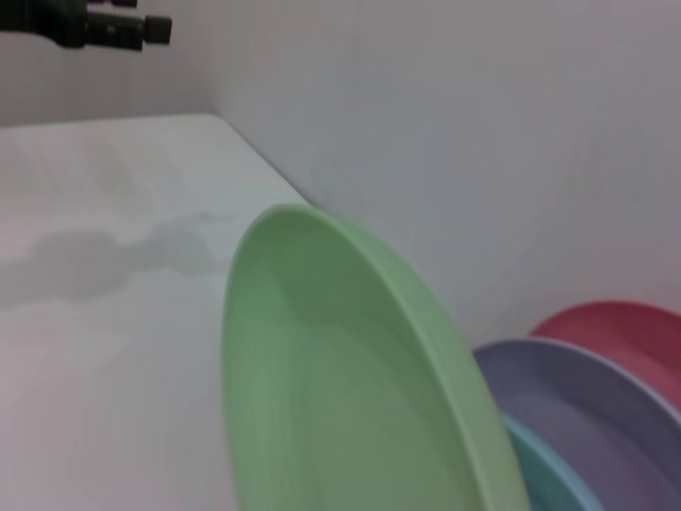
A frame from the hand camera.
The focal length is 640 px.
Next: the point at 278,178 or the point at 605,171, which is closer to the camera?
The point at 605,171
Next: the point at 63,492 or the point at 205,386, which is closer to the camera?
The point at 63,492
Next: the point at 87,357 or the point at 358,25, which is closer to the camera?
The point at 87,357
What's the range from the camera to the point at 121,297?
22.1 inches
